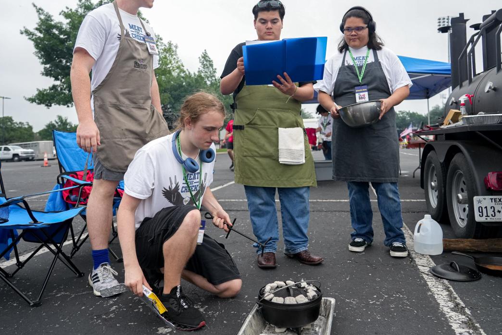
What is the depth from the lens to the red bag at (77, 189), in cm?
344.3
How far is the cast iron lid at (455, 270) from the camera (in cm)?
278.3
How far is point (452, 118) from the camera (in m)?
4.23
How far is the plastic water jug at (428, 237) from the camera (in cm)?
328.9
